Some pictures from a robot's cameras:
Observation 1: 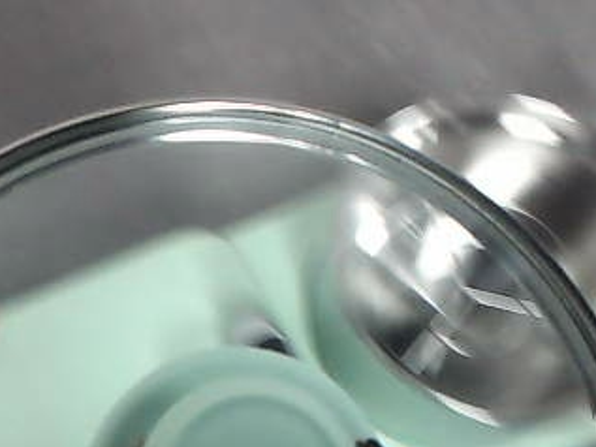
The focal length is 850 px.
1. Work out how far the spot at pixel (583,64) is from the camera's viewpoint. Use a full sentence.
The distance from the camera to the spot at pixel (583,64) is 60.2 cm.
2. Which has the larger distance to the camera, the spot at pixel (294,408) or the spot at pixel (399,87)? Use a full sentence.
Of the spot at pixel (294,408) and the spot at pixel (399,87), the more remote from the camera is the spot at pixel (399,87).
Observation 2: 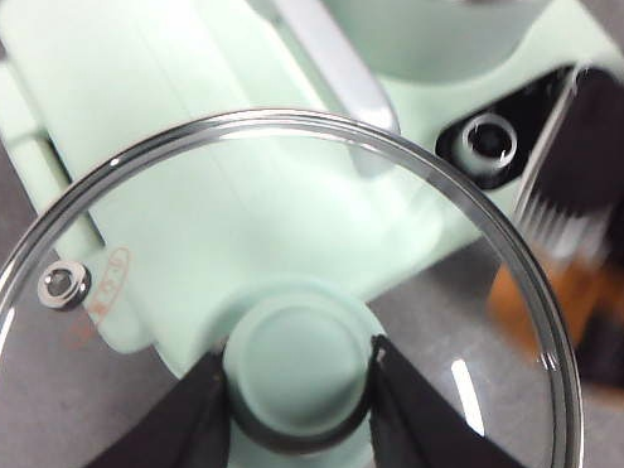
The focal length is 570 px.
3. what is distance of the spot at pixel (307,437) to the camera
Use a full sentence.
The spot at pixel (307,437) lies at roughly 10.1 cm from the camera.
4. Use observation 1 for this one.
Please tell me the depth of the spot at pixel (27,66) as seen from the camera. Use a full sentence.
The estimated depth of the spot at pixel (27,66) from the camera is 55.2 cm.
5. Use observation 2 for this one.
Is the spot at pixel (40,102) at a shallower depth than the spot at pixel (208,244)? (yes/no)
No.
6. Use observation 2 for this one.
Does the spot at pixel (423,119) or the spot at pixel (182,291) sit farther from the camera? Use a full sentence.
Of the spot at pixel (423,119) and the spot at pixel (182,291), the one farther from the camera is the spot at pixel (423,119).
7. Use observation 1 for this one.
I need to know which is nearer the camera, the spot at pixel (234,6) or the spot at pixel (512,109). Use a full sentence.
Depth-wise, of the spot at pixel (234,6) and the spot at pixel (512,109), the nearer is the spot at pixel (512,109).
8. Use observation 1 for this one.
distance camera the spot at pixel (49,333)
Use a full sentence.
The spot at pixel (49,333) has a depth from the camera of 39.2 cm.
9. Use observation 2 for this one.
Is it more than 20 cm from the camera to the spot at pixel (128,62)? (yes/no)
Yes.
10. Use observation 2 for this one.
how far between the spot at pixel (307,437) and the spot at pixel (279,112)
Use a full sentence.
The 3D distance between the spot at pixel (307,437) and the spot at pixel (279,112) comes to 10.1 cm.
